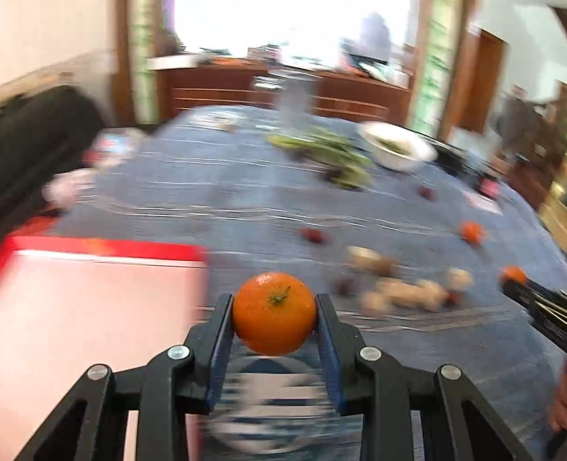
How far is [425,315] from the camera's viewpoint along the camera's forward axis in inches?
9.89

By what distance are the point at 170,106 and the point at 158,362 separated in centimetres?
139.5

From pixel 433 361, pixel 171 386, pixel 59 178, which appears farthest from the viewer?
pixel 59 178

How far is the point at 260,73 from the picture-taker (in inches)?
40.51

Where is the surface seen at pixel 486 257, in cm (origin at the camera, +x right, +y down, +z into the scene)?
(30.8, 3.9, 33.0)

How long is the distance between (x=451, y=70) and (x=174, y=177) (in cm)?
136.5

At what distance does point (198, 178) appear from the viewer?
16.32 inches

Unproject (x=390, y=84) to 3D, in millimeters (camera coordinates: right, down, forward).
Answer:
(473, -636, 1017)

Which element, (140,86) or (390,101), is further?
(140,86)

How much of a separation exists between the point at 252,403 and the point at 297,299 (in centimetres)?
13.2

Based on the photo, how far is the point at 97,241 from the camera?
0.244 meters

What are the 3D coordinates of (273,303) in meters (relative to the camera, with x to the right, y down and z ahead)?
(-0.004, 0.027, 0.099)

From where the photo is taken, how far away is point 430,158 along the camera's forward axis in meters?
0.579

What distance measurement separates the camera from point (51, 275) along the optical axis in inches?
8.69

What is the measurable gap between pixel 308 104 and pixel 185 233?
1.199 feet

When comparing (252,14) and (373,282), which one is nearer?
(373,282)

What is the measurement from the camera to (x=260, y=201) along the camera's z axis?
377 mm

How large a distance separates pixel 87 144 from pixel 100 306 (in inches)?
42.57

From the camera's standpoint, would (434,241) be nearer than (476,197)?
Yes

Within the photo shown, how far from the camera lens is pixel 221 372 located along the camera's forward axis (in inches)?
3.07

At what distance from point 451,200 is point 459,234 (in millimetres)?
106

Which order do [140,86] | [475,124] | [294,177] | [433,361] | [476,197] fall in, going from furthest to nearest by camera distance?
[475,124], [140,86], [476,197], [294,177], [433,361]

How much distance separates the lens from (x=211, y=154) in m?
0.480
